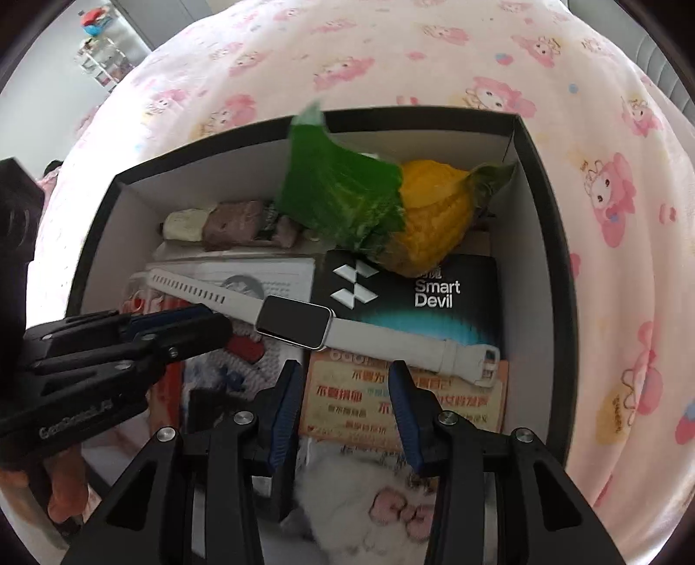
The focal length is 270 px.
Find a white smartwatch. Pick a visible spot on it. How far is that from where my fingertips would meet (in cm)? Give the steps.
Where the fingertips would meet: at (346, 371), depth ≈ 12.9 cm
White smartwatch: at (295, 321), depth ≈ 14.3 cm
Ahead = object depth − fingertip depth = 14.3 − 12.9 = 1.4 cm
Right of the fingertips ≈ -2.7 cm
Down from the fingertips ≈ -2.3 cm
Straight-line distance = √(ahead² + right² + down²) = √(1.4² + (-2.7)² + (-2.3)²) = 3.8 cm
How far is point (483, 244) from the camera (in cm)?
14.7
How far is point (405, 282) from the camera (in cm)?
14.4
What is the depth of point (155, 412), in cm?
14.9
